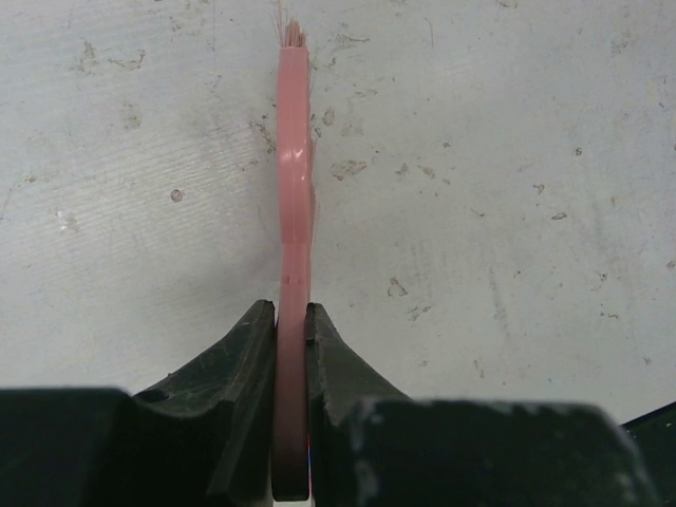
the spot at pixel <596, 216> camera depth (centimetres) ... 31.9
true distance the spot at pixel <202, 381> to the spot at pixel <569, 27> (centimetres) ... 33.3
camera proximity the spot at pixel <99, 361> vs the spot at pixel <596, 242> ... spot at pixel <99, 361>
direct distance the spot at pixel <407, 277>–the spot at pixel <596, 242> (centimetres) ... 13.7
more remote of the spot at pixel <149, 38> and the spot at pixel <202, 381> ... spot at pixel <149, 38>
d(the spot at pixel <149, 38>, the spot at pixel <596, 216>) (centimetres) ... 30.2
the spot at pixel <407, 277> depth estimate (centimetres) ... 28.8
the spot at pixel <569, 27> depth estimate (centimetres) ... 30.7
